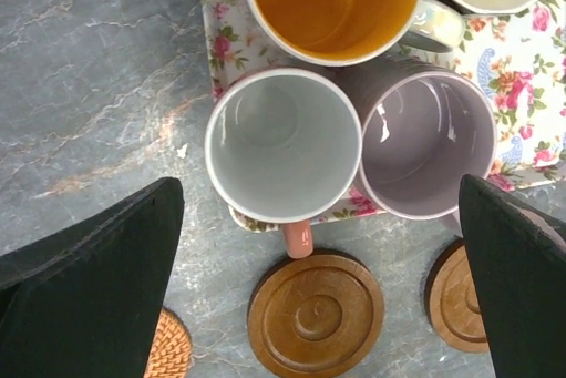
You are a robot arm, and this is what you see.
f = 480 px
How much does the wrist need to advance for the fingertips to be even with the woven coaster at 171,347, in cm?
Along the gripper's pointing direction, the woven coaster at 171,347 lies ahead of the fingertips by 1.8 cm.
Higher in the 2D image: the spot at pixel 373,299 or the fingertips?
In the 2D image, the fingertips appear higher than the spot at pixel 373,299.
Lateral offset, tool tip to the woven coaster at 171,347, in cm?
Lining my fingers up with the woven coaster at 171,347 takes a sideways move of 11.2 cm left.
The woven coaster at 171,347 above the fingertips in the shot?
No.
